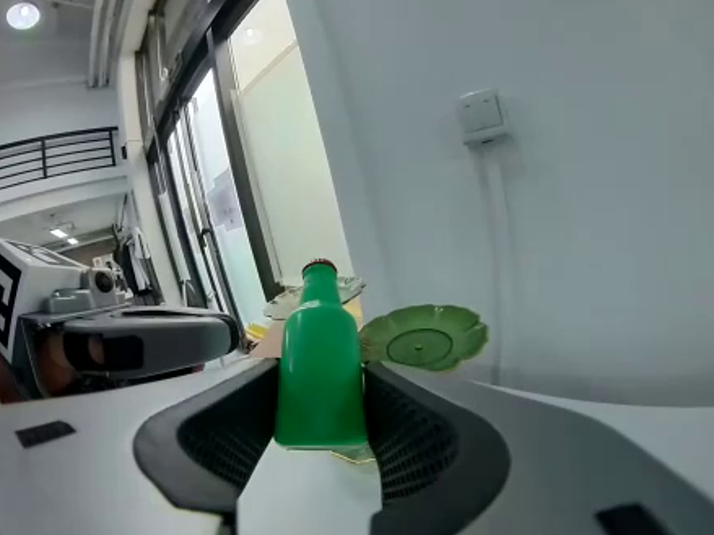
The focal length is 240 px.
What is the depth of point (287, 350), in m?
0.098
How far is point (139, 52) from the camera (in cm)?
295.8
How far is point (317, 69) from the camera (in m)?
0.561
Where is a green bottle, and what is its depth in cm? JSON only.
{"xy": [319, 368], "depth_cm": 9.3}
